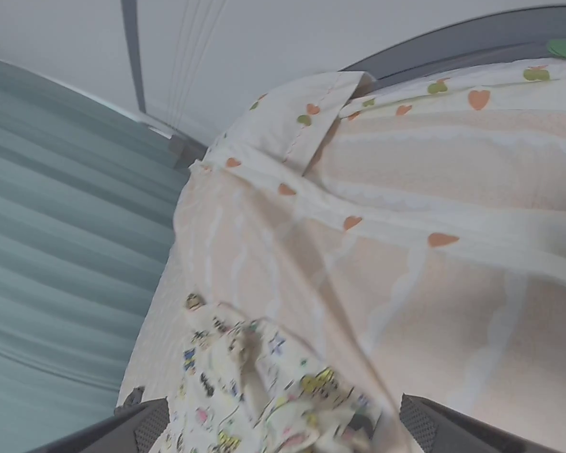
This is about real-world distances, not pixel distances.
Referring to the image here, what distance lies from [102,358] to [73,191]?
1103mm

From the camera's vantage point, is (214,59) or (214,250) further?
(214,59)

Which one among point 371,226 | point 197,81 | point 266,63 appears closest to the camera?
point 371,226

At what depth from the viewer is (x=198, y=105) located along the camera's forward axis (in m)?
0.796

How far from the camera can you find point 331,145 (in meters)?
0.384

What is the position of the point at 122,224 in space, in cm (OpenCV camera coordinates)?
(-97.6, -4.6, 136.7)

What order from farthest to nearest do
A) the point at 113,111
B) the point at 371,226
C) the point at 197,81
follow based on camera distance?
the point at 113,111 → the point at 197,81 → the point at 371,226

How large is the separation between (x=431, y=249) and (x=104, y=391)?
2.117 metres

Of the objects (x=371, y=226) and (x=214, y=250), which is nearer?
(x=371, y=226)

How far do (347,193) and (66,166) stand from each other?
5.432ft

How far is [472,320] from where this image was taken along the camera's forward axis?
0.123 metres

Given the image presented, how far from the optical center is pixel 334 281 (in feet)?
0.731

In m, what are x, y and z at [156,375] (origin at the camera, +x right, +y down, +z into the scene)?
(-0.381, 0.426, 0.597)

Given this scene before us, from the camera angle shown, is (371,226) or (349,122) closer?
(371,226)

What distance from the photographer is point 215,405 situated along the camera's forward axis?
28.4cm

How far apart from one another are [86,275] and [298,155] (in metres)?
1.550

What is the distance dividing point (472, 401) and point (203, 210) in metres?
0.414

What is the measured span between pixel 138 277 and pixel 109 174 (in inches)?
26.29

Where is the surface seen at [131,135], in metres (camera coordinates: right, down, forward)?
(-0.925, -0.596, 1.389)

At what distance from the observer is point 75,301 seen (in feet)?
3.976

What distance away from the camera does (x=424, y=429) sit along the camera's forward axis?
0.189 ft

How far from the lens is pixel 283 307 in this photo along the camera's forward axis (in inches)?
9.72

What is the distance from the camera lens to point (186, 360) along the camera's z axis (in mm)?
382
